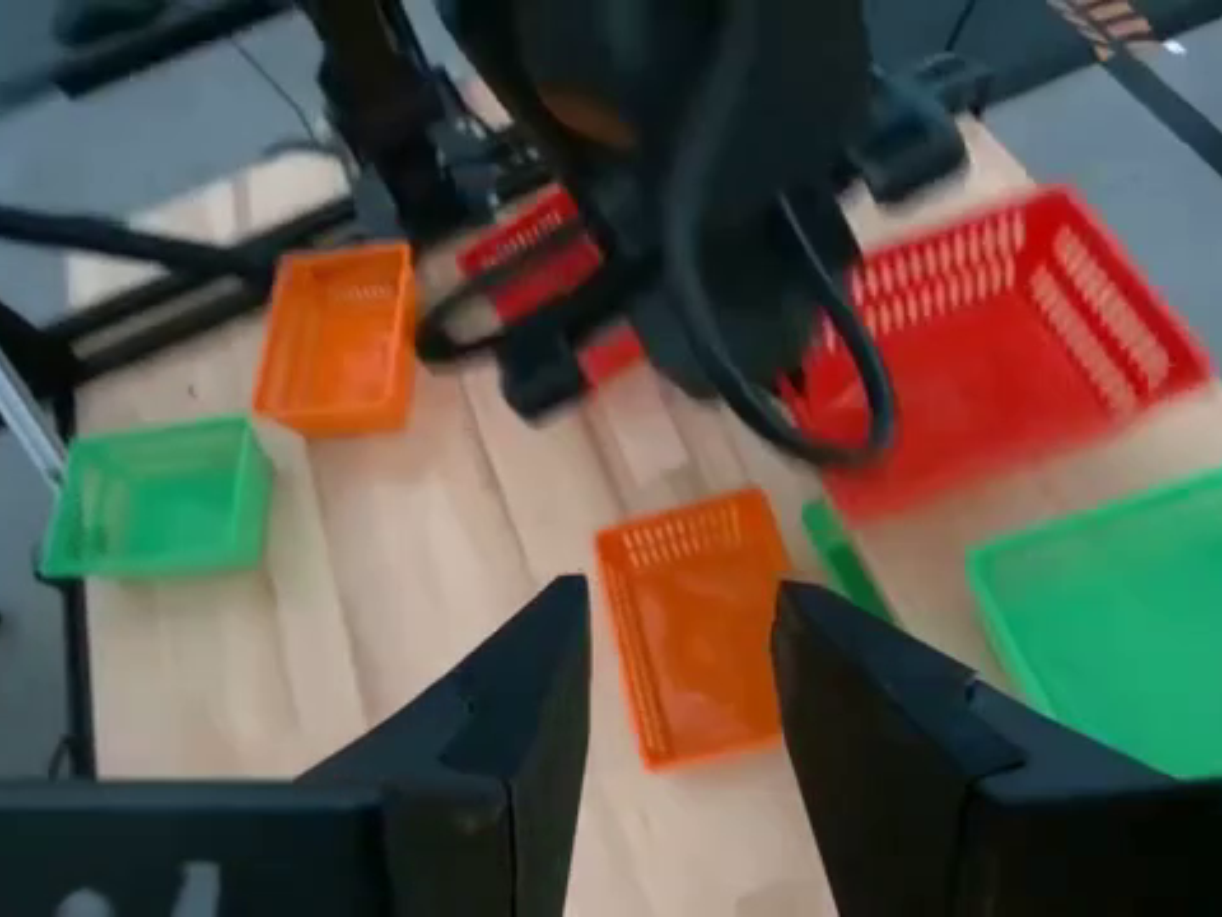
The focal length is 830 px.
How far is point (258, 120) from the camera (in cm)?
209.2
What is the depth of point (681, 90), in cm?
17.8
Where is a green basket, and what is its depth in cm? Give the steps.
Position in the image: (164, 497)
Edges: (57, 506), (268, 491)
Size in the image = √((268 − 57)² + (506 − 491)²) = 212 px
True size ≈ 16.3 cm
Distance = focal length × true size / size in the image = 830 × 16.3 / 212 = 63.8 cm
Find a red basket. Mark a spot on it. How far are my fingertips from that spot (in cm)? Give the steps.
Where the fingertips would meet: pixel (690, 604), depth ≈ 10.9 cm
Red basket: pixel (1034, 342), depth ≈ 43.4 cm
Forward = object depth − fingertip depth = 43.4 − 10.9 = 32.5 cm
Right of the fingertips ≈ 21.4 cm
Down from the fingertips ≈ -8.3 cm
Straight-line distance = √(forward² + right² + down²) = √(32.5² + 21.4² + (-8.3)²) = 39.8 cm
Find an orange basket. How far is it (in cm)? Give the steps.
Position in the image: (696, 561)
Edges: (682, 508), (733, 750)
Size in the image = √((733 − 682)² + (750 − 508)²) = 247 px
True size ≈ 15.3 cm
Distance = focal length × true size / size in the image = 830 × 15.3 / 247 = 51.4 cm
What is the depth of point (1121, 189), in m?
1.620
